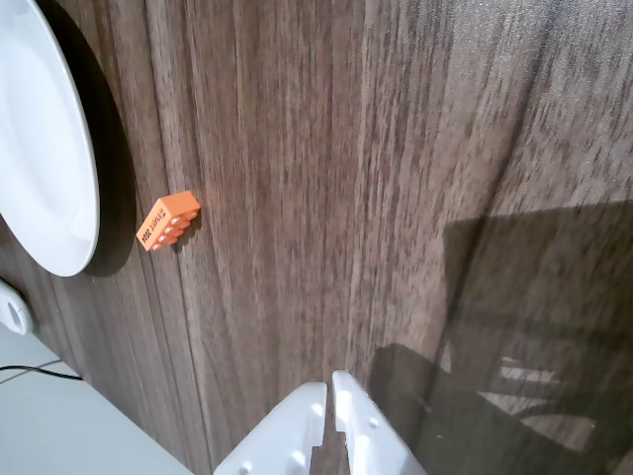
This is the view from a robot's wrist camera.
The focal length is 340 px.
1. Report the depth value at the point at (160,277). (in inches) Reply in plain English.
In camera coordinates, the point at (160,277) has a depth of 8.7 in.
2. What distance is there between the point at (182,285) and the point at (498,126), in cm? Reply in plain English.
The 3D distance between the point at (182,285) and the point at (498,126) comes to 17.5 cm.
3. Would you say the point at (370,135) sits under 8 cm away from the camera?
No.
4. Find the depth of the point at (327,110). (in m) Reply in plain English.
From the lens, the point at (327,110) is about 0.116 m away.
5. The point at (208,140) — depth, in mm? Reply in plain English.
Seen from the camera, the point at (208,140) lies at a depth of 155 mm.
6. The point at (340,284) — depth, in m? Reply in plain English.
The point at (340,284) appears at a camera distance of 0.136 m.
